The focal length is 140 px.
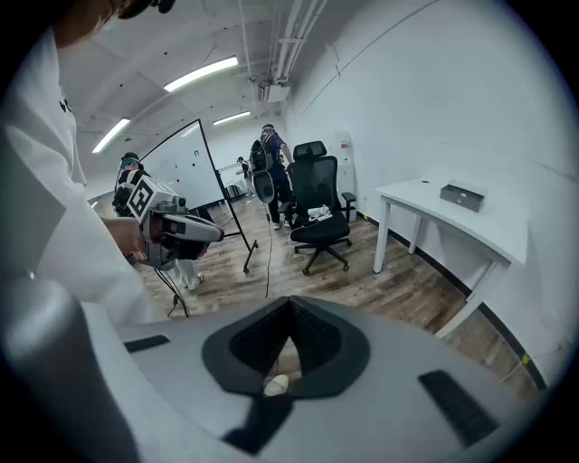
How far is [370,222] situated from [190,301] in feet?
8.189

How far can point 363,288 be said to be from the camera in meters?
1.000

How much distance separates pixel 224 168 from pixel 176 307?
4240mm

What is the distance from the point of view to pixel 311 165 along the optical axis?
1.261m

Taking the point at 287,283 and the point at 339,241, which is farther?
the point at 339,241

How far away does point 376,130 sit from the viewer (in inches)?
43.90

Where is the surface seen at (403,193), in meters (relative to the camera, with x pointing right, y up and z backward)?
(0.685, 0.228, -0.677)

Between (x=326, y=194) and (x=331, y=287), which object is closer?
(x=331, y=287)

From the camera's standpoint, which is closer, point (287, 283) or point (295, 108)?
point (287, 283)

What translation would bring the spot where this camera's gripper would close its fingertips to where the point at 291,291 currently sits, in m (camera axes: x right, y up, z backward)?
(0.022, -0.495, -1.057)

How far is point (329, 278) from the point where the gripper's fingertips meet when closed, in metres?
1.202

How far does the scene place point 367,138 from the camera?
128.5 centimetres

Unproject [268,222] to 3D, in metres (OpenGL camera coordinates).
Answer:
(-0.405, 0.142, -2.506)

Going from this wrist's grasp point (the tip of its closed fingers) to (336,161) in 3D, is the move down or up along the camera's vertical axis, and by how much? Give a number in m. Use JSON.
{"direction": "up", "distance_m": 0.734}

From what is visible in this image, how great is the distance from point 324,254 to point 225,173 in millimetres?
4305

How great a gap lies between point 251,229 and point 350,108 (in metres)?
2.403

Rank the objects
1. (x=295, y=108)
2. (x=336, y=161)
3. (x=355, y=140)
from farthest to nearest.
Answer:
(x=295, y=108) → (x=355, y=140) → (x=336, y=161)

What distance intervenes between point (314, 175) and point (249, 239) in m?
1.421

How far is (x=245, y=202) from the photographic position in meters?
4.211

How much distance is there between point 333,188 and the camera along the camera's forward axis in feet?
4.227

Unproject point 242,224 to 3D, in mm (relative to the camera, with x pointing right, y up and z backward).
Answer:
(-967, 120, -2714)

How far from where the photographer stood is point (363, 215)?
1.880 meters

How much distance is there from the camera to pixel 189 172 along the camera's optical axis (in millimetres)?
1153

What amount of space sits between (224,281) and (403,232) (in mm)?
2066

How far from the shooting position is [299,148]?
1.256 metres

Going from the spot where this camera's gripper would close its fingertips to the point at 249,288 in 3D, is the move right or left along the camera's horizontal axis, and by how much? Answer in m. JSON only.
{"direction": "left", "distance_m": 0.406}

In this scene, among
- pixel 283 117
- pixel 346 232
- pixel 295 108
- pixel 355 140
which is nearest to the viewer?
pixel 346 232
